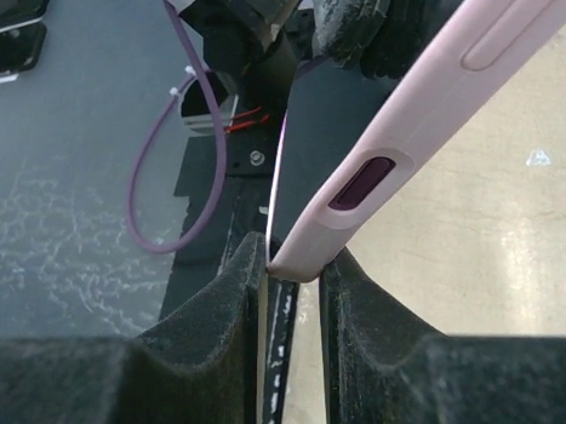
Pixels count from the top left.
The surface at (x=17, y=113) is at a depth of 64cm.
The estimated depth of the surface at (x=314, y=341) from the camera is 39cm.
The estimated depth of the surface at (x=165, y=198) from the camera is 49cm.
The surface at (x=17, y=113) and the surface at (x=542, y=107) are 57cm apart.
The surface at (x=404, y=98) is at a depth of 7cm.
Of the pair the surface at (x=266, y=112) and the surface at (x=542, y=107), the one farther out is the surface at (x=266, y=112).
